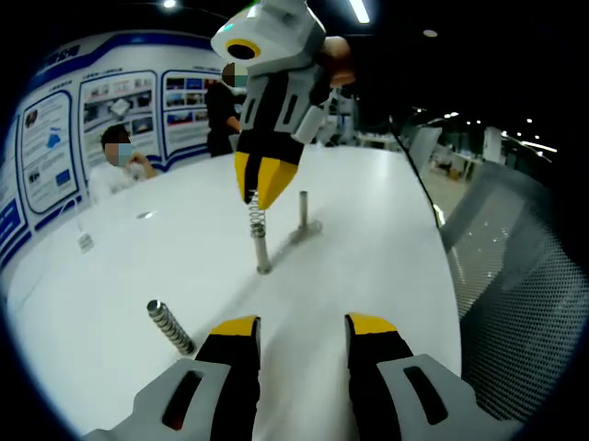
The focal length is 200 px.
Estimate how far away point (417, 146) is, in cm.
109.2
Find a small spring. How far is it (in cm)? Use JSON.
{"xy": [259, 224], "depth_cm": 18.8}
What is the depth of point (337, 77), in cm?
15.2
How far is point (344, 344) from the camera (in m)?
0.13
